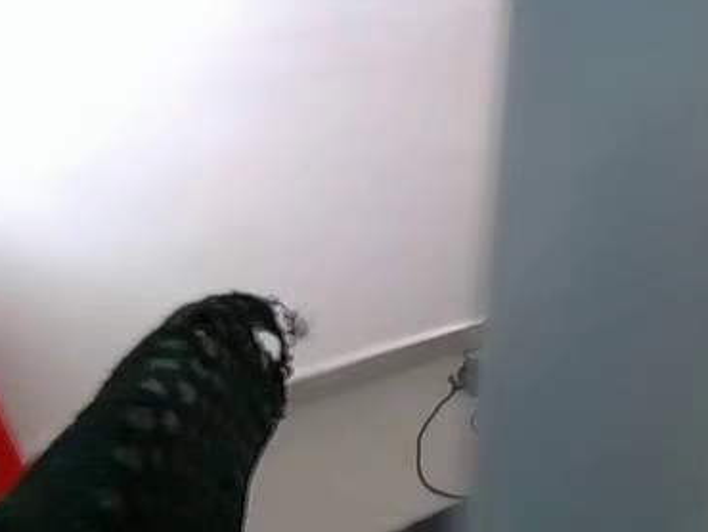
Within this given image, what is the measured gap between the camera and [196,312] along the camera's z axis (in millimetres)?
92

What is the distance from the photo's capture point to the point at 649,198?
0.225 feet

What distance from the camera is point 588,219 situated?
72mm

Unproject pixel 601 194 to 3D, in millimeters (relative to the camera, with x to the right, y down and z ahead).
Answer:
(23, -7, 71)

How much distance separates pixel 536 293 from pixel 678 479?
23 mm

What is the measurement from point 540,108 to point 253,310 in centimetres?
4.4

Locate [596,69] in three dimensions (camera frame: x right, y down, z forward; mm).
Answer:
(22, -18, 68)

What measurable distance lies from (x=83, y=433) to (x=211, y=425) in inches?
0.51

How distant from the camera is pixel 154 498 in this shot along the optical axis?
7.0cm

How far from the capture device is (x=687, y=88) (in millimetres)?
65

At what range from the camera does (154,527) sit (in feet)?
0.227

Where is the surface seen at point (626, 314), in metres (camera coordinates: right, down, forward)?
(0.026, 0.005, 0.072)

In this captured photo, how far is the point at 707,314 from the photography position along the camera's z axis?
6.9 centimetres

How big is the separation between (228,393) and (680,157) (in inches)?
2.06

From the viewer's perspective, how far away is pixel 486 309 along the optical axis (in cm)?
8.1

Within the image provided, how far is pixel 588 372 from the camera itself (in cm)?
7.5
